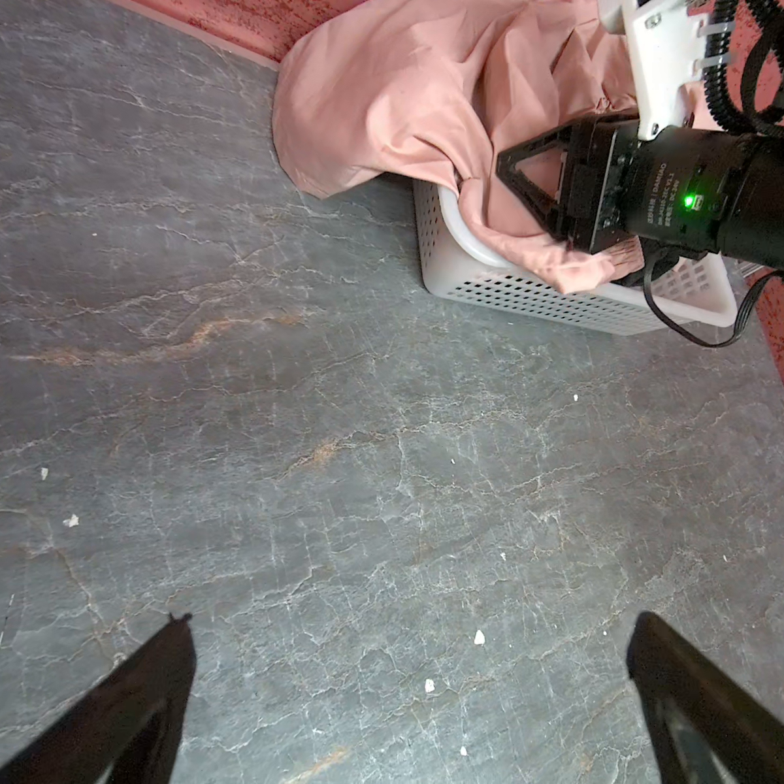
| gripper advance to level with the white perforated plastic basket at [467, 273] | 297 millimeters |
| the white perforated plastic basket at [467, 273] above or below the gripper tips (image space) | above |
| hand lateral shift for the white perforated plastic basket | 49 millimeters to the right |
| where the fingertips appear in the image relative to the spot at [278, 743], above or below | above |
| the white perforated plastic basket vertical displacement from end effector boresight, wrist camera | 6 millimeters up |
